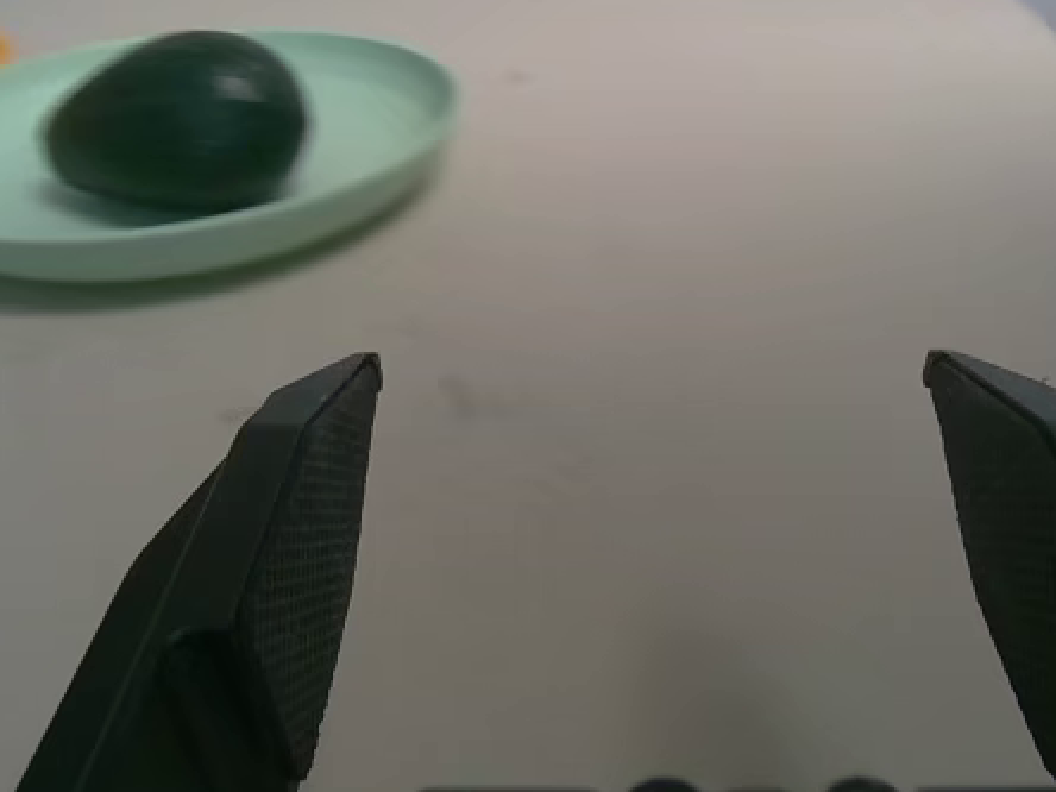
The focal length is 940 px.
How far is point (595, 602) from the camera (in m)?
0.17
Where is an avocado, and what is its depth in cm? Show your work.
Position in the image: (177, 117)
Endpoints: (48, 123), (308, 123)
Span in the image = 308 − 48 = 260 px
Real span ≈ 7.1 cm
Depth = focal length × real span / span in the image = 940 × 7.1 / 260 = 25.7 cm
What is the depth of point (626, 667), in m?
0.16
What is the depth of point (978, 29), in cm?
43.8
